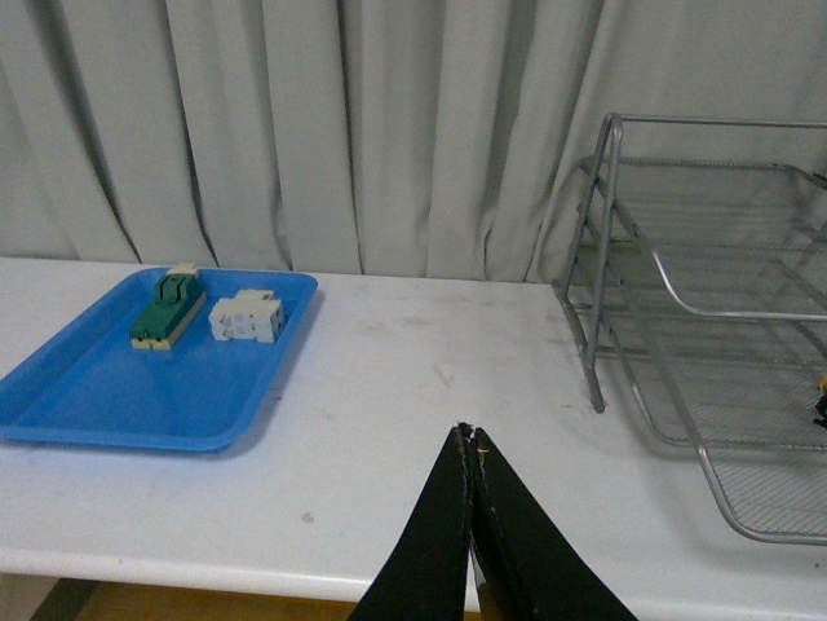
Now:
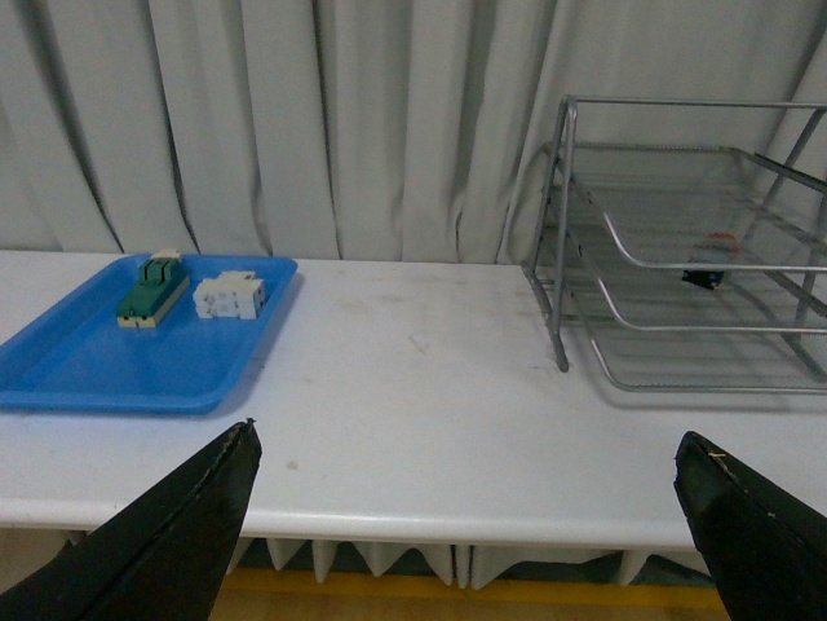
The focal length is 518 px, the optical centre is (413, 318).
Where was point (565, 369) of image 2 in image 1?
[600, 410]
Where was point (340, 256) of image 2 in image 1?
[362, 271]
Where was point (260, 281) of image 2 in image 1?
[278, 302]
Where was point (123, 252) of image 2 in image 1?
[140, 263]
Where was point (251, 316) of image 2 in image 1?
[268, 339]
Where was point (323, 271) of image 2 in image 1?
[344, 287]
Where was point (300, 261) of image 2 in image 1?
[320, 277]
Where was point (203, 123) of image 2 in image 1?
[221, 133]
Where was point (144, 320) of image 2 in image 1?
[158, 342]
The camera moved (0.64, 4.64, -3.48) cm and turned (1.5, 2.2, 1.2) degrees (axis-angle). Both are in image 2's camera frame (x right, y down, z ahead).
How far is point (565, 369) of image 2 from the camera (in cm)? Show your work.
Same point in image 1: (600, 410)
Lens distortion: small
Corrected for the turn = (600, 410) rotated by (-1.5, -2.2, -1.2) degrees = (581, 419)
Disparity in y = 419 - 369 = 50 px
Pixels from centre = 419 - 318 = 101 px
Depth = (focal length * move down - pixels from centre * move ahead) / disparity = (518 * 4.64 - 101 * (-3.48)) / 50 = (2403.52 - (-351.48)) / 50 = 2755 / 50 = 55.1 cm
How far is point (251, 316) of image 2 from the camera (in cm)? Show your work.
Same point in image 1: (268, 339)
Lens distortion: small
Corrected for the turn = (268, 339) rotated by (-1.5, -2.2, -1.2) degrees = (247, 356)
Disparity in y = 356 - 316 = 40 px
Pixels from centre = 356 - 318 = 38 px
Depth = (focal length * move down - pixels from centre * move ahead) / disparity = (518 * 4.64 - 38 * (-3.48)) / 40 = (2403.52 - (-132.24)) / 40 = 2535.76 / 40 = 63.4 cm
